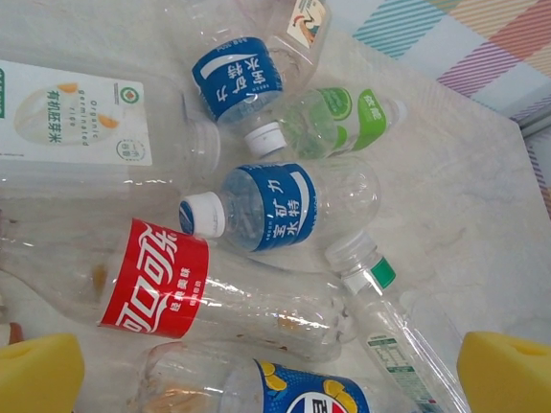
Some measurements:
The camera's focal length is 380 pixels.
line length the red-label bottle at column 158, row 286 to the Pepsi bottle at column 320, row 412: 11.7 cm
the blue-label bottle at column 272, row 205 distance from lens: 24.8 cm
distance from camera to the green bottle at column 339, row 119: 32.8 cm
camera-to-surface at column 270, row 330 distance: 23.4 cm
